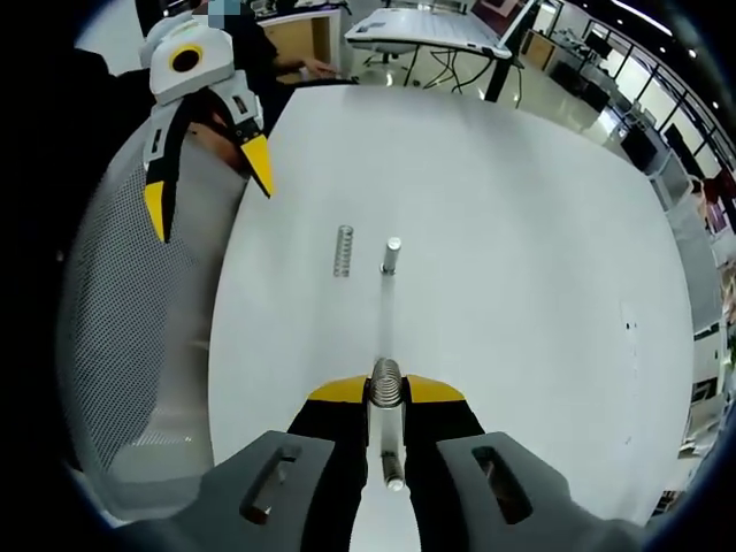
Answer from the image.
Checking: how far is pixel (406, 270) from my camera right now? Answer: 9.7 inches
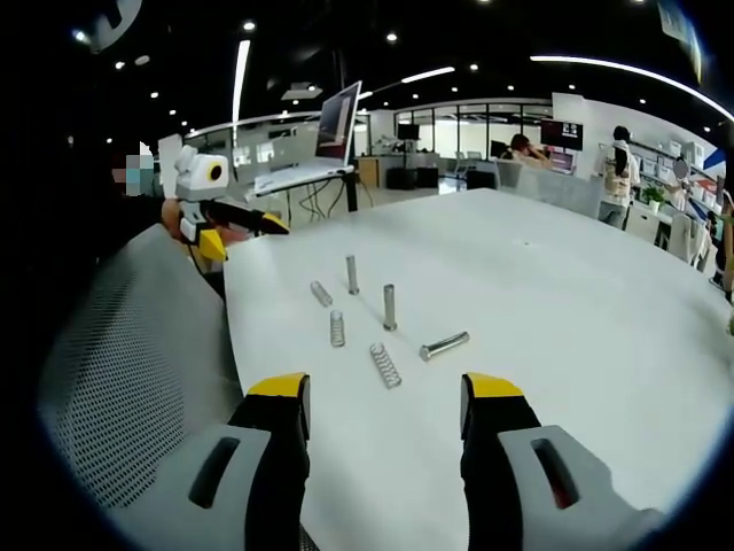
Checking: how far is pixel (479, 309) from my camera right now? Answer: 12.0 inches
